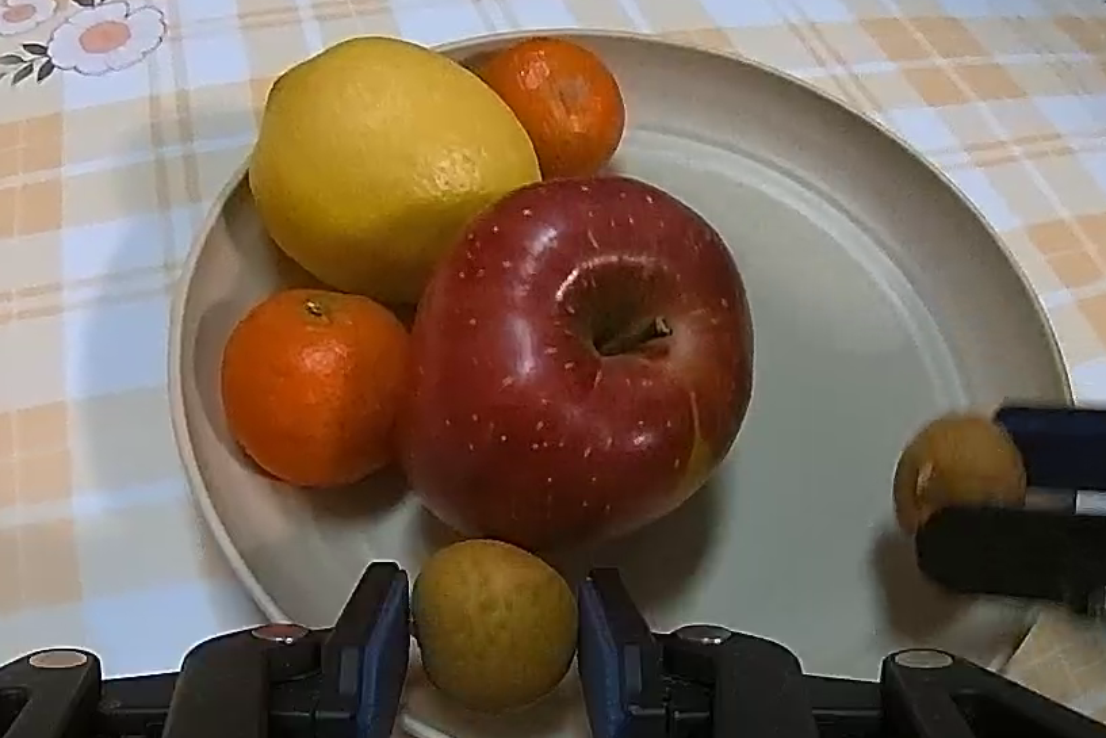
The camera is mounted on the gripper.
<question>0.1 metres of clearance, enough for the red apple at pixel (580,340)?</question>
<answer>Yes.</answer>
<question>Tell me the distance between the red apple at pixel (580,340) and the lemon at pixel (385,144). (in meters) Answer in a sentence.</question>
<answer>From the red apple at pixel (580,340) to the lemon at pixel (385,144) it is 0.06 metres.</answer>
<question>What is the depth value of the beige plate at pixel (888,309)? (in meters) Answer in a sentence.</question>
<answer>The beige plate at pixel (888,309) sits 0.24 metres from the camera.</answer>
